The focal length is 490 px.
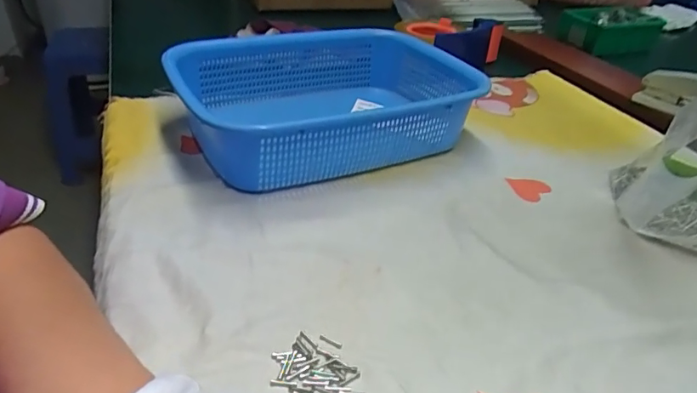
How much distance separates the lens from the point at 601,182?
1.592 ft

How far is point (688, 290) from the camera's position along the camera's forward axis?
0.360 m

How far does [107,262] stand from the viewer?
0.340m

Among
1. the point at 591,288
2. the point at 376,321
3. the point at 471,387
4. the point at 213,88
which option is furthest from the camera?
the point at 213,88

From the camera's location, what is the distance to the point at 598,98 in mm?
668

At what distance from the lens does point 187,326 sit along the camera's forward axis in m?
0.294

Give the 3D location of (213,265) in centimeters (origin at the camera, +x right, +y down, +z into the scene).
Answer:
(-9.4, 4.8, 34.2)

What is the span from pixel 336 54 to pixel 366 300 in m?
0.352

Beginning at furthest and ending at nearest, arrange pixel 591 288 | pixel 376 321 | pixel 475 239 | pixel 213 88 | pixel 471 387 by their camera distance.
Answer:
1. pixel 213 88
2. pixel 475 239
3. pixel 591 288
4. pixel 376 321
5. pixel 471 387

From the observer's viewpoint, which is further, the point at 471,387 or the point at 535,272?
the point at 535,272

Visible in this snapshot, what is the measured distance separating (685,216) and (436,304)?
254mm

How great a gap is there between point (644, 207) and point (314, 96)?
0.369 meters

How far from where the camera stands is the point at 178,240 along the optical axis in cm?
36.0

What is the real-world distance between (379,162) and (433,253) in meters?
0.122

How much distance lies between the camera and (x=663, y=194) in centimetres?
43.4

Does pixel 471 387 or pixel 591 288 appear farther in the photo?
pixel 591 288

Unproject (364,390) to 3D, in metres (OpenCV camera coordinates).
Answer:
(0.009, 0.107, 0.272)

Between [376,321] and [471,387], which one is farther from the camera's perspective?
[376,321]

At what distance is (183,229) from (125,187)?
7.8cm

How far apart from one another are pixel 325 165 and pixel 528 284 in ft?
0.619

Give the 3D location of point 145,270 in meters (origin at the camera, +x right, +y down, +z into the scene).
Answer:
(-0.136, 0.049, 0.331)

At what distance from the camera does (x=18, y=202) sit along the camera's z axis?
0.945 feet

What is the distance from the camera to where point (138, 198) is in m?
0.400
